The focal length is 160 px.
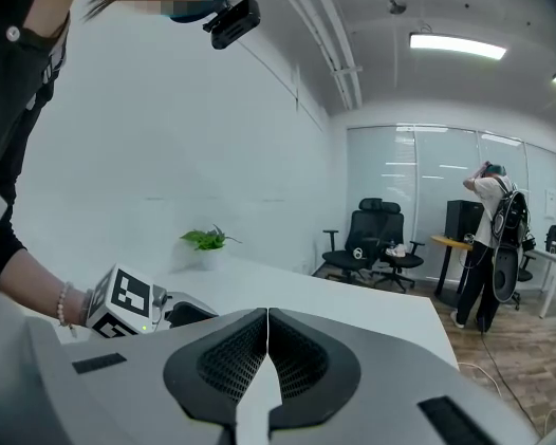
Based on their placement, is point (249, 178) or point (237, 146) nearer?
point (237, 146)

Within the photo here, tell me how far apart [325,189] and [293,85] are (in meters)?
1.439

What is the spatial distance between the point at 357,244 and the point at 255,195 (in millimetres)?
1558

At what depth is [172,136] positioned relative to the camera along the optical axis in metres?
0.552

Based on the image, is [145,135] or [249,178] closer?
[145,135]

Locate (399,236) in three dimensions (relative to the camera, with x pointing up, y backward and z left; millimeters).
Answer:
(-188, -1990, -1747)

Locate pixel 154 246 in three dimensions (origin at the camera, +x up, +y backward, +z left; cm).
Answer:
(-9.4, -53.5, 48.9)

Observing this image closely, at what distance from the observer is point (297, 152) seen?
1499 mm

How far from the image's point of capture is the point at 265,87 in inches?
39.77

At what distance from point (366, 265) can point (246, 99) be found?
6.083ft

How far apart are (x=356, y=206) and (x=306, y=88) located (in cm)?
187.0

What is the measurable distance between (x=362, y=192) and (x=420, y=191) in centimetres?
89.9

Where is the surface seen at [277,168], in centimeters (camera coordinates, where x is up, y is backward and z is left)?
(42.8, -123.2, 0.3)

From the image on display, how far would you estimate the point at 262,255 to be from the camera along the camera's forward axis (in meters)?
1.153

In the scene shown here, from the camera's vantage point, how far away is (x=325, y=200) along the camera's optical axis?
2.340 metres

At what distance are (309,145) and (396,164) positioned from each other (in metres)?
1.500

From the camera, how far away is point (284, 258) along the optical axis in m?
1.448

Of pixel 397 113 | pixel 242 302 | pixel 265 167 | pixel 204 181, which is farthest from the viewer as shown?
pixel 397 113

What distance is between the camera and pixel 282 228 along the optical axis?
1365 mm

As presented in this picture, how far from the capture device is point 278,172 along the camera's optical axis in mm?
1245

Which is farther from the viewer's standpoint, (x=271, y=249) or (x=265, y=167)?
(x=271, y=249)

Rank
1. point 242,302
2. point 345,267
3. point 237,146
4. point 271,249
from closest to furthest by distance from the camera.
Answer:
point 242,302, point 237,146, point 271,249, point 345,267

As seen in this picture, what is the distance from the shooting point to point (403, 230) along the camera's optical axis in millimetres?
2101
